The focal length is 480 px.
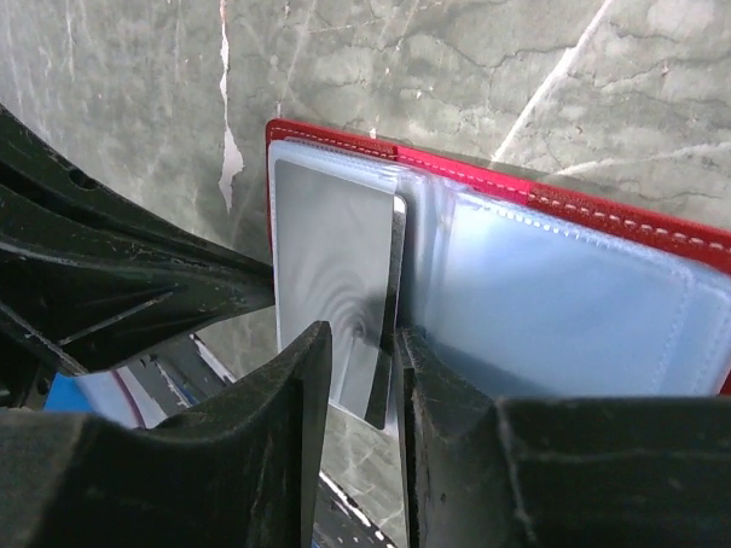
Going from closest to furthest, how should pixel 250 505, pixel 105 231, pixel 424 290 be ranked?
pixel 250 505 < pixel 424 290 < pixel 105 231

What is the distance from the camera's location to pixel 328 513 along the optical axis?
9.37 inches

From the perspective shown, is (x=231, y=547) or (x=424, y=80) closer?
(x=231, y=547)

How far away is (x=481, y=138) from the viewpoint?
0.378ft

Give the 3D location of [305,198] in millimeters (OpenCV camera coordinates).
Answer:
(-19, -24, 153)

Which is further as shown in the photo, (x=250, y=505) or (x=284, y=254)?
(x=284, y=254)

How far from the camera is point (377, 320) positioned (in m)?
0.146

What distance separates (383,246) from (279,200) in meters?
0.047

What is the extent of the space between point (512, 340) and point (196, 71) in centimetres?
17.4

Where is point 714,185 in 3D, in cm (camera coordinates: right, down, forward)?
(6.4, -1.6, 8.4)

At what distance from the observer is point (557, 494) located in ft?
0.096

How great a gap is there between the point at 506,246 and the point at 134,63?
22.8 centimetres

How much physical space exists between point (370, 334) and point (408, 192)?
0.161 ft

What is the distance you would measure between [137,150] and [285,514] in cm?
25.6

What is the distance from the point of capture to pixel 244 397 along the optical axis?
87mm

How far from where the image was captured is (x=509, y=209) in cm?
10.7

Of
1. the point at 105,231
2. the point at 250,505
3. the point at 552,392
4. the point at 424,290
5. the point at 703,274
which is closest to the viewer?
the point at 250,505

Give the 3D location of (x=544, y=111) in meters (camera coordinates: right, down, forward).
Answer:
(0.039, -0.036, 0.102)

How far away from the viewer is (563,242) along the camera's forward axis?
100mm

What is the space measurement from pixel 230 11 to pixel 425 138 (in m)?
0.100

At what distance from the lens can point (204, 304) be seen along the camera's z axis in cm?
18.7

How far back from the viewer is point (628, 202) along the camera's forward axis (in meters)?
0.095
